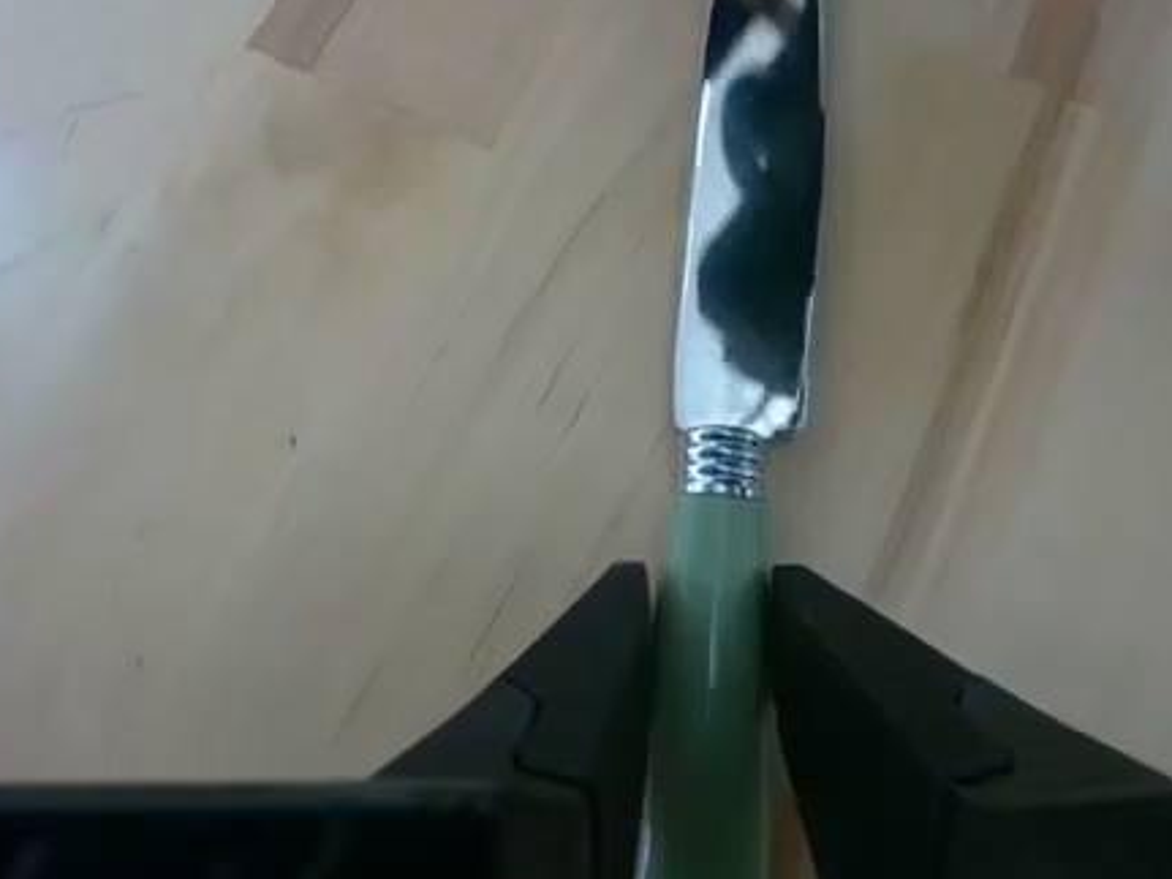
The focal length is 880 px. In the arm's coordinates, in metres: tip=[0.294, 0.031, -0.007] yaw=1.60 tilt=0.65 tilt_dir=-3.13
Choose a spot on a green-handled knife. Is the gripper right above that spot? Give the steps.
Green-handled knife: at (711, 711)
Going straight down, the gripper lands at: (711, 600)
Error right in the picture ≈ -0.001 m
Error up in the picture ≈ -0.013 m
Picture right, in the arm's axes = (cos(yaw), sin(yaw)) = (cos(1.60), sin(1.60)) = (-0.029, 1.000)
Picture up, in the arm's axes = (-sin(yaw), cos(yaw)) = (-1.000, -0.029)
Move = error right × picture right + error up × picture up = -0.001 × (-0.029, 1.000) + (-0.013) × (-1.000, -0.029) = (0.013, -0.001) m
Goal = tip + move = (0.294, 0.031) + (0.013, -0.001) = (0.307, 0.030) m
Length of the move = √(0.013² + (-0.001)²) = 0.013 m
Lined up (within 0.02 m)? 0.013 < 0.02, so yes
